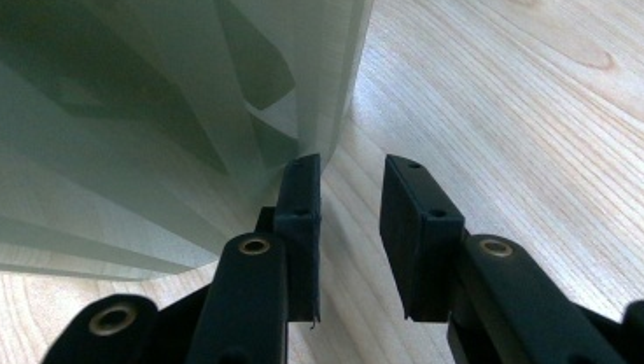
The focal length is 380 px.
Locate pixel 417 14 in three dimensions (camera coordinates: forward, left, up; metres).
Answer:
(0.171, -0.043, 0.076)

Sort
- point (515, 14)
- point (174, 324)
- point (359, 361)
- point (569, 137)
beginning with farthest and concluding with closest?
point (515, 14) > point (569, 137) > point (359, 361) > point (174, 324)

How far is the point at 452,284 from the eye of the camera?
7.7 cm

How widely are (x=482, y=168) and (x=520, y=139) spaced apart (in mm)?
21

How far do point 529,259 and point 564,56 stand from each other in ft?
0.433

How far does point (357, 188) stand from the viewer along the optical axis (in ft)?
0.460

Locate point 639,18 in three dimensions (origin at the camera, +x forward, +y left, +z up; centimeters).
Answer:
(16.6, -13.9, 7.2)

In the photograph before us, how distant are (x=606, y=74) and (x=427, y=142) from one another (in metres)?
0.082

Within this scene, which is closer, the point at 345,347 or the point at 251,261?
the point at 251,261

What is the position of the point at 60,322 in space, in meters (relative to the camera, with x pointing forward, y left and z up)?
(0.125, 0.087, -0.047)

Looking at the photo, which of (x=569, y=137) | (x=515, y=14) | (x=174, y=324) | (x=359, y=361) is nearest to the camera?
(x=174, y=324)

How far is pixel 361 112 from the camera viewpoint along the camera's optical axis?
0.500 feet

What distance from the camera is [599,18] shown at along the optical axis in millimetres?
167

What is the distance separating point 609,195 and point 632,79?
0.055 metres

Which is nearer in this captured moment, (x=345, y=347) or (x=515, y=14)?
(x=345, y=347)

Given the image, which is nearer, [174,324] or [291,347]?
[174,324]

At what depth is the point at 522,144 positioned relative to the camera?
145 mm

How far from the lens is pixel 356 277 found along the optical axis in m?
0.128

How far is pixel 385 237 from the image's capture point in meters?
0.099

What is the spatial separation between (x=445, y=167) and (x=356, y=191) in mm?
35

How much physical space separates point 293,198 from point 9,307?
0.385 ft

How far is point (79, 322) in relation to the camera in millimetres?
55

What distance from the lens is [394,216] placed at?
9.1 cm
